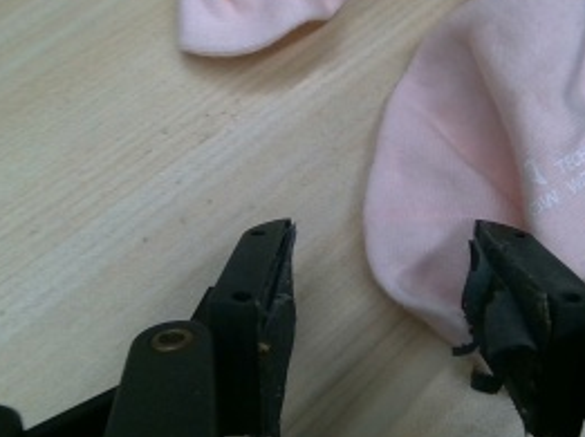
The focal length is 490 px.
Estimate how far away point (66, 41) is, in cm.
13.0
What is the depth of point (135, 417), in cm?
5.6
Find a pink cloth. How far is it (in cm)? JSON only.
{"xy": [247, 5], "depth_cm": 13.0}
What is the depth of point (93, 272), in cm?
11.3
